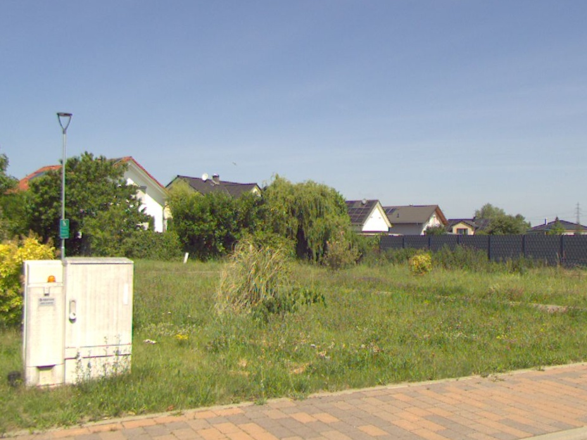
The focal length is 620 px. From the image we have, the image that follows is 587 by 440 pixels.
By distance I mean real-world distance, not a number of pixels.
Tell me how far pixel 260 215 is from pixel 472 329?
1514 inches

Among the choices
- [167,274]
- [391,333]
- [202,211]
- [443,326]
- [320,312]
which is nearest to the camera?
[391,333]

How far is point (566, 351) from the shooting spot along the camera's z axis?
747 centimetres

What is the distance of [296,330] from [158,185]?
5186 centimetres

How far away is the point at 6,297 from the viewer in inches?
312

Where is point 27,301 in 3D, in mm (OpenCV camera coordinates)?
(-2280, 669, 5332)

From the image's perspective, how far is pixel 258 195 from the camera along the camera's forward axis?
149ft

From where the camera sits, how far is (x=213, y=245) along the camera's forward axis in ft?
141

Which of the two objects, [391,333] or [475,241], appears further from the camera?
[475,241]

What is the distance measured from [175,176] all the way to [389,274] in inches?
1507

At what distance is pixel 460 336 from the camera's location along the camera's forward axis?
8.33 meters

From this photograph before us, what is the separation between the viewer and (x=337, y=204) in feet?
165

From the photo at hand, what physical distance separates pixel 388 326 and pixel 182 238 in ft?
111

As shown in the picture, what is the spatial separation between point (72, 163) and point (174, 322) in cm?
3025

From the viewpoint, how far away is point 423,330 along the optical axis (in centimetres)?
859

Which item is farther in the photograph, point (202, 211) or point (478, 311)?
point (202, 211)

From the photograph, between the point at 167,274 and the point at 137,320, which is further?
the point at 167,274

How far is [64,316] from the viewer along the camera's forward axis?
217 inches

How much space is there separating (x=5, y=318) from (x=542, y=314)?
8.65 metres

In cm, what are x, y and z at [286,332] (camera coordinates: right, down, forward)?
(-9, 141, 810)

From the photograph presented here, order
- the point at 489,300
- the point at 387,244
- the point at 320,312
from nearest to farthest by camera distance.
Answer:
1. the point at 320,312
2. the point at 489,300
3. the point at 387,244

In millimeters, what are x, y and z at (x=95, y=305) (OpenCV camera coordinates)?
(-1781, 738, 5603)

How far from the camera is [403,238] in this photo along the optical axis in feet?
147
